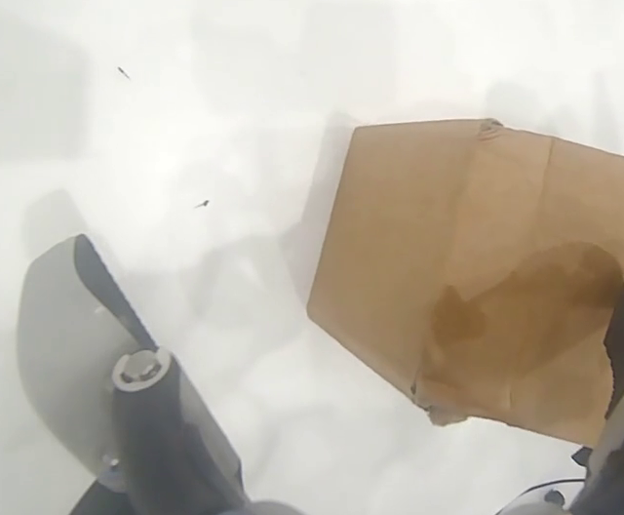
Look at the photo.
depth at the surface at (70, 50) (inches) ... 5.9
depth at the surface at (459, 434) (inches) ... 9.7
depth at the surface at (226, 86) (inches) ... 6.6
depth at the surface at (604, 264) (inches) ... 4.4
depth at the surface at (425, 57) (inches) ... 7.6
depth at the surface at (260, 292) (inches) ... 7.4
